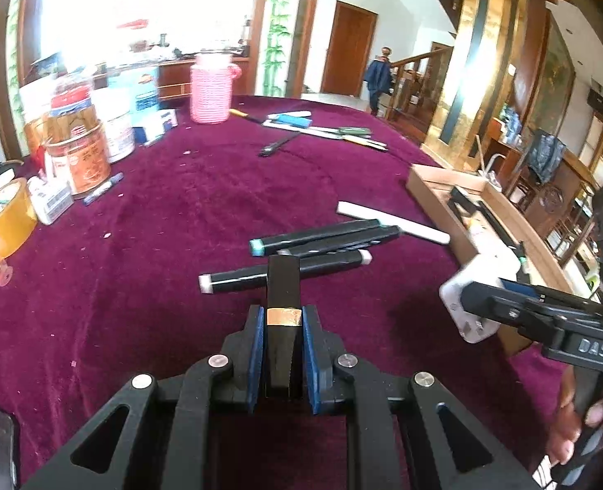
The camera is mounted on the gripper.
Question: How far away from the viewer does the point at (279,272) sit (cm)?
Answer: 12.8 centimeters

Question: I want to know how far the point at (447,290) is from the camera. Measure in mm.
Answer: 143 millimeters

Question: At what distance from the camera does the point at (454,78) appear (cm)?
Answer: 153.8 centimeters

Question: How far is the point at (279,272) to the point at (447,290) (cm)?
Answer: 10.7 centimeters

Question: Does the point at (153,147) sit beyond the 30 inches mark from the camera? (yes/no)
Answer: no

